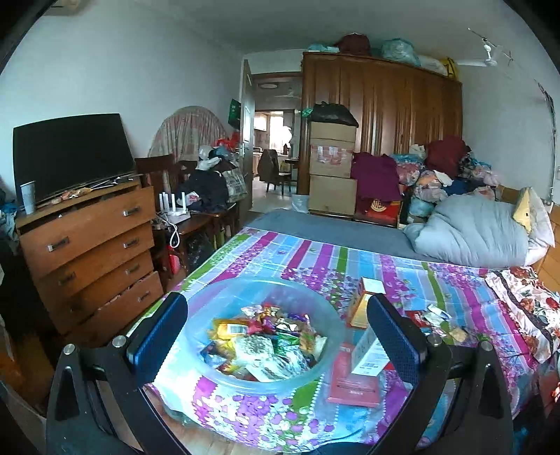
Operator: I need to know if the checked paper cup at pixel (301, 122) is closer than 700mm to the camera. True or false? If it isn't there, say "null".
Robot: null
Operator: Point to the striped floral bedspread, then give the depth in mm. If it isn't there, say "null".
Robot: (315, 259), 944mm
